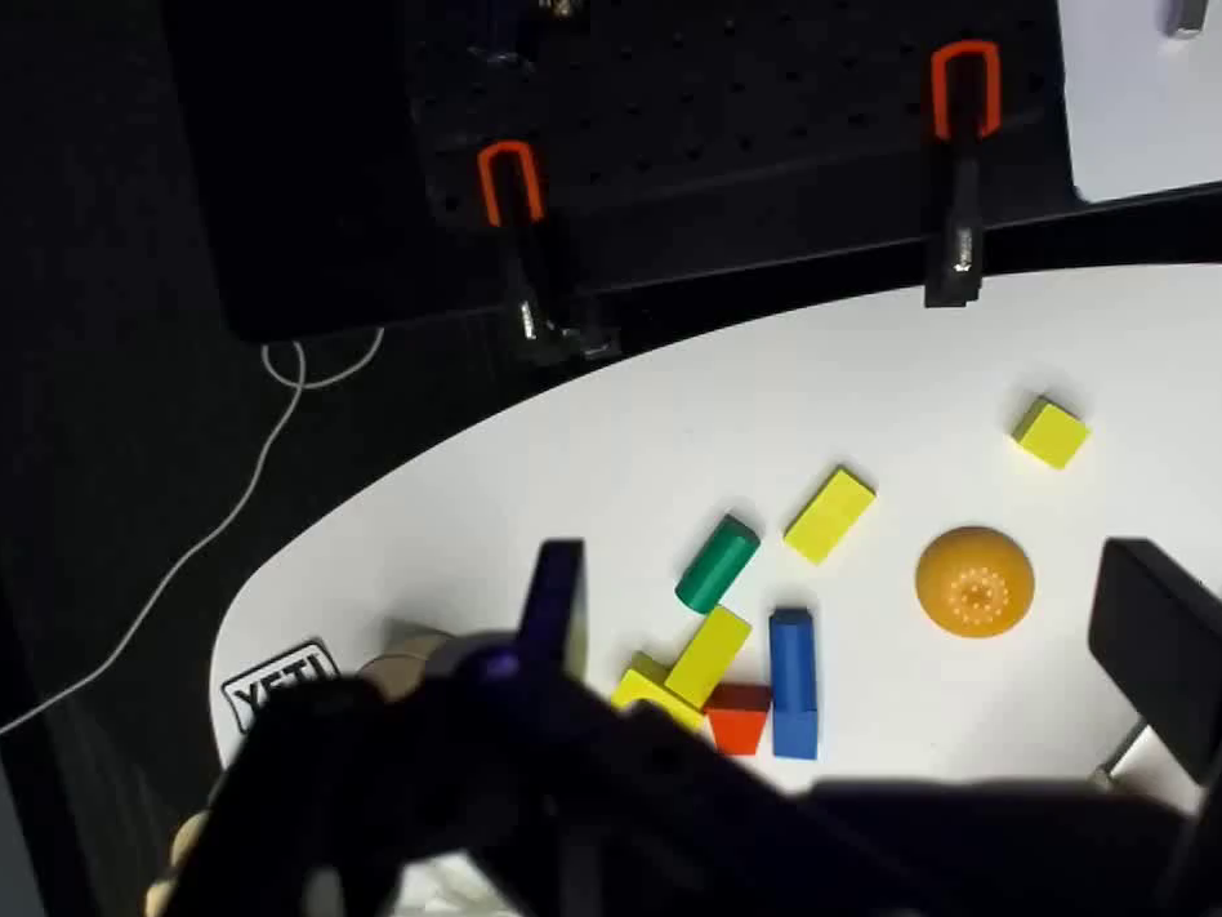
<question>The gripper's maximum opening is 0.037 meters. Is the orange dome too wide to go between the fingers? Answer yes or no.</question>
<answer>Yes.</answer>
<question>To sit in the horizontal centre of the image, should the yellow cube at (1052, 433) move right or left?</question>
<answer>Left.</answer>
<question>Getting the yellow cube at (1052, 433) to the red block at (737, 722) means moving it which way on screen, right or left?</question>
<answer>Left.</answer>
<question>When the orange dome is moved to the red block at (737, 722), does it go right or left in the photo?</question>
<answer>Left.</answer>
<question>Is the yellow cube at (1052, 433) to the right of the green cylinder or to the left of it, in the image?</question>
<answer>Right.</answer>
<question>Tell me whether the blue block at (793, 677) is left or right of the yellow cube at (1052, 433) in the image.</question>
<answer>Left.</answer>
